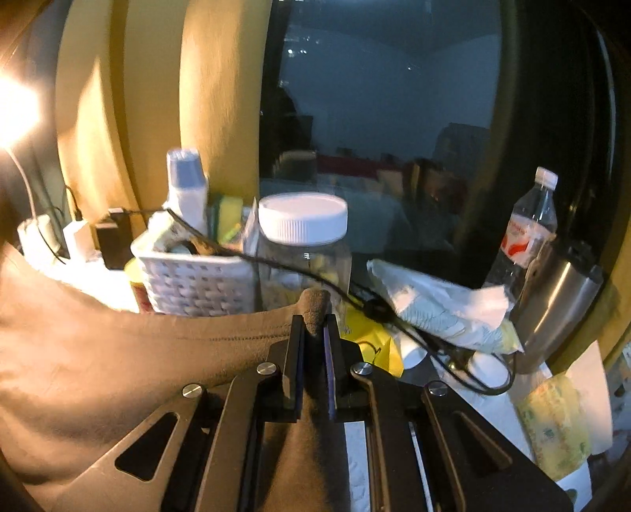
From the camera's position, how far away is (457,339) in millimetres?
177

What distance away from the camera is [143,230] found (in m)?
0.26

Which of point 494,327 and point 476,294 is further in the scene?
point 476,294

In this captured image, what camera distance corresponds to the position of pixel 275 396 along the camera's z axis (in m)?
0.07

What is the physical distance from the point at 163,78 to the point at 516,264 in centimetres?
46.7

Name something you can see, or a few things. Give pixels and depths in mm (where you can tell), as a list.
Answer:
- white-lidded jar (304, 252): 158 mm
- white basket (197, 280): 157 mm
- steel tumbler (556, 311)
- water bottle (532, 232)

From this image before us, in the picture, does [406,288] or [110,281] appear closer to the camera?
[406,288]

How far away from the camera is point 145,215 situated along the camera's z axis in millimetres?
247

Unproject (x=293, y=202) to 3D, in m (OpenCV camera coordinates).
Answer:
(-0.014, -0.040, 0.175)

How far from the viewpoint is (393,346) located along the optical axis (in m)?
0.19

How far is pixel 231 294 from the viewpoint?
0.17 m

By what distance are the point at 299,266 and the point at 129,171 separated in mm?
245

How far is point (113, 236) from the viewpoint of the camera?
221 millimetres

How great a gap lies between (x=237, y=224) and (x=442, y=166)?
1.039 ft

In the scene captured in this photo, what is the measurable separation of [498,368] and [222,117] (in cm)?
35.4

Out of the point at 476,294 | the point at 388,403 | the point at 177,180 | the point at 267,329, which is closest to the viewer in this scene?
the point at 388,403

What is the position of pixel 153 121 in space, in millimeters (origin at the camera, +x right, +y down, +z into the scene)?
(-182, -154, 201)

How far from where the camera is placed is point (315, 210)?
0.524 feet
